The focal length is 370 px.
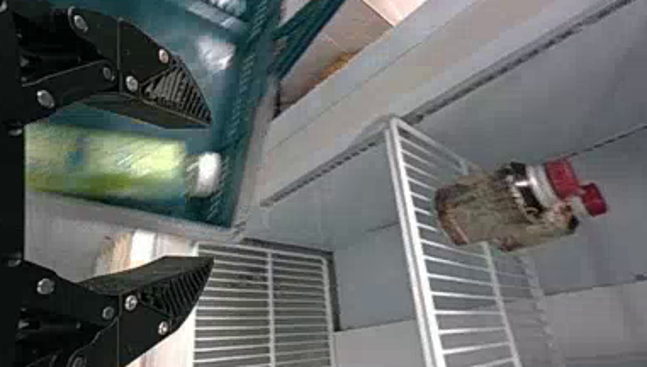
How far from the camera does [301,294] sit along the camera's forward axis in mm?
805

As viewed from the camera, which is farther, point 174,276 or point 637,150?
point 637,150

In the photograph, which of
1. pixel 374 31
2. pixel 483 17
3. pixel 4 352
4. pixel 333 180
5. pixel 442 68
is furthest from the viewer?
pixel 374 31

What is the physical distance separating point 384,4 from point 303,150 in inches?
38.81

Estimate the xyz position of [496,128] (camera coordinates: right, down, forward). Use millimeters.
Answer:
(219, -70, 460)

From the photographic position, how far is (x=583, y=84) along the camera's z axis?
0.393 m

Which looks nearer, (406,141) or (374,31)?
(406,141)

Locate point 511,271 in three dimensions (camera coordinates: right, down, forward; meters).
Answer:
(0.304, 0.141, 0.582)

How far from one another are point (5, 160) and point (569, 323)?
2.081ft

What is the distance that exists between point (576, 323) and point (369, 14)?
3.360ft

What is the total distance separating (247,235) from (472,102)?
0.499 m

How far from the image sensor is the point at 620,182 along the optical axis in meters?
0.512

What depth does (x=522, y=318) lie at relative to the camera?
0.548 m

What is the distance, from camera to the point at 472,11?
29.8 cm

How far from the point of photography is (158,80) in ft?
0.486

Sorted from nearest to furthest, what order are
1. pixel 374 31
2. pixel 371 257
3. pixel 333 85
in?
pixel 333 85 < pixel 371 257 < pixel 374 31

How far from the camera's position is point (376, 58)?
14.10 inches

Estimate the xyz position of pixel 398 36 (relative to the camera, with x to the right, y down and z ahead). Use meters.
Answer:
(0.069, -0.136, 0.341)

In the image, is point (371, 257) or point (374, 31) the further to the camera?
point (374, 31)

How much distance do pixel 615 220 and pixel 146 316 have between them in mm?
611

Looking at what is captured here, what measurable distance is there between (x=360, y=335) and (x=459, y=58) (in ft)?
1.983

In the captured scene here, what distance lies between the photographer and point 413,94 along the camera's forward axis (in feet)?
1.269

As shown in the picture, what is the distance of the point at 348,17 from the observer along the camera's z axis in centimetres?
117.8
